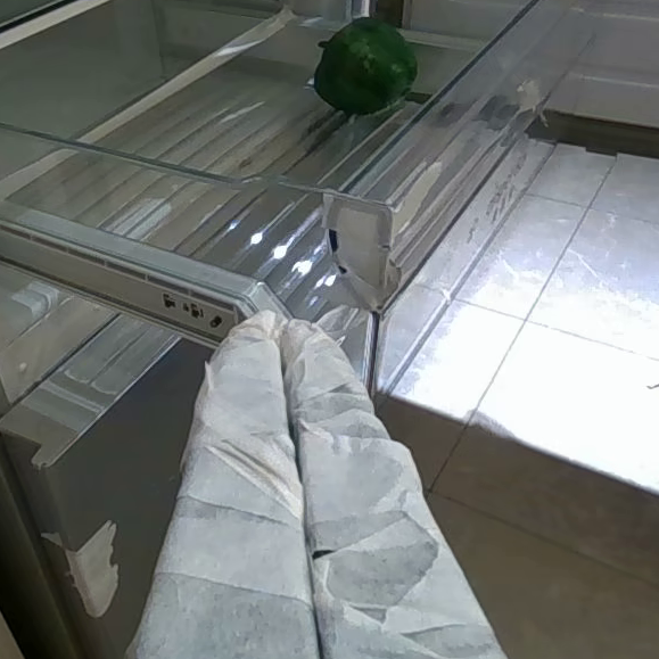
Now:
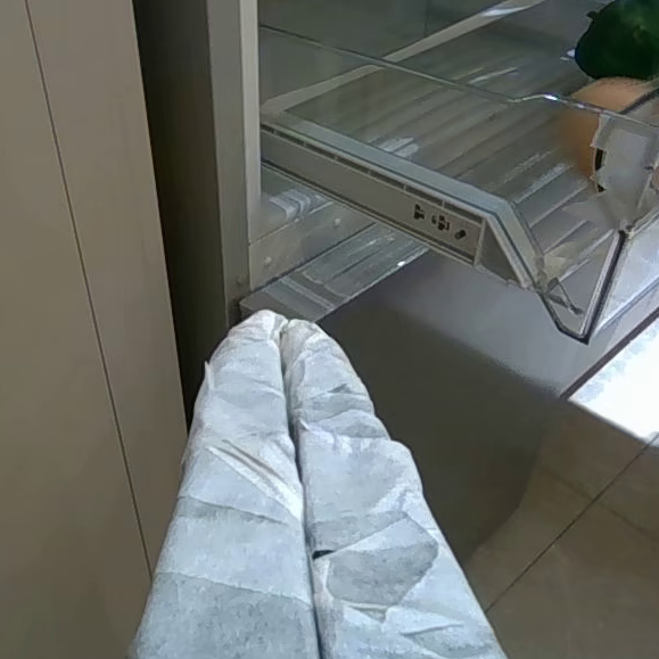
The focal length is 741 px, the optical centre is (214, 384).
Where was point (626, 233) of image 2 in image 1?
[379, 313]
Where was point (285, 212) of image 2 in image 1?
[30, 310]
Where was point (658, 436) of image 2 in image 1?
[473, 414]
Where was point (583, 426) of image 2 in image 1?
[407, 418]
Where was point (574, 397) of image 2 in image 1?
[395, 392]
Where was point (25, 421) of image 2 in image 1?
out of view
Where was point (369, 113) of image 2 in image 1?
[108, 180]
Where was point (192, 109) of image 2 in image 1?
out of view
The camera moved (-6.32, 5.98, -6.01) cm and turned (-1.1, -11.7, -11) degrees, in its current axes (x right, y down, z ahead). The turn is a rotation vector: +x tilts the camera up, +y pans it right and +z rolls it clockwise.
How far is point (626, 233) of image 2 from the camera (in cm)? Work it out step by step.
Match in image 1: (379, 313)
Lens distortion: small
Corrected for the turn = (379, 313) rotated by (1.1, 11.7, 11) degrees = (560, 343)
Shift in y = 343 − 233 = 110 px
Pixels from centre = 343 − 384 = -41 px
Depth = (focal length × move down − pixels from centre × move ahead) ÷ shift = (741 × 5.98 − (-41) × (-6.01)) ÷ 110 = (4431.18 − 246.41) ÷ 110 = 4184.77 ÷ 110 = 38.0 cm
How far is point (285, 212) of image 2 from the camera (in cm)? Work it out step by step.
Match in image 1: (30, 310)
Lens distortion: small
Corrected for the turn = (30, 310) rotated by (1.1, 11.7, 11) degrees = (202, 279)
Shift in x = 202 − 285 = -83 px
Pixels from centre = 202 − 214 = -12 px
Depth = (focal length × move right − pixels from centre × move ahead) ÷ shift = (741 × (-6.32) − (-12) × (-6.01)) ÷ (-83) = (-4683.12 − 72.12) ÷ (-83) = -4755.24 ÷ (-83) = 57.3 cm
